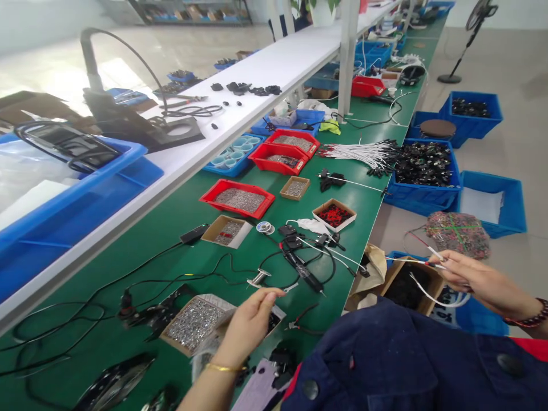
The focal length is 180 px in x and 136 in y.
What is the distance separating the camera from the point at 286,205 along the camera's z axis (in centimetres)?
86.4

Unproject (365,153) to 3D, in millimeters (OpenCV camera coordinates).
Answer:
(488, -379, 895)

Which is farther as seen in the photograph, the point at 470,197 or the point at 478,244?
the point at 470,197

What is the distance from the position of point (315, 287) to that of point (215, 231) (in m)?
0.48

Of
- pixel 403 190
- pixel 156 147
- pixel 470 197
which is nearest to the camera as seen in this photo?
pixel 156 147

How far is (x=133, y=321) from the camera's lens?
27.51 inches

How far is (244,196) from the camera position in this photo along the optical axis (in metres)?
0.89

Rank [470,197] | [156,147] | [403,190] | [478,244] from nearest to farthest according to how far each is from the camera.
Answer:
[156,147] < [478,244] < [403,190] < [470,197]

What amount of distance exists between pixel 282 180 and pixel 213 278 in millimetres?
616

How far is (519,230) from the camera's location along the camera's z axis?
2.893ft

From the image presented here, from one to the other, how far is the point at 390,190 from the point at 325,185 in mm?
669

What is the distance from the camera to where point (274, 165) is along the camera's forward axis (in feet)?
3.02

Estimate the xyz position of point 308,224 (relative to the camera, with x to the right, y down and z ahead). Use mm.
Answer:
(146, 106, 759)

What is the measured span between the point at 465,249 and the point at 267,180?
44.74 inches

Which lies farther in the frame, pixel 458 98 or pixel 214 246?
pixel 458 98

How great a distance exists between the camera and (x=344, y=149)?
947mm

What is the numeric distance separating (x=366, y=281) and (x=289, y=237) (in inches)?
17.63

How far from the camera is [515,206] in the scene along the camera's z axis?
973 millimetres

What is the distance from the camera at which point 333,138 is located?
1089 millimetres

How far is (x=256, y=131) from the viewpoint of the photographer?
1.19 metres

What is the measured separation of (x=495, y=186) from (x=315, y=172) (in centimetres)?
167.9

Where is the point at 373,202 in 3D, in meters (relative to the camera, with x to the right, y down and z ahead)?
(0.459, -0.021, 0.771)
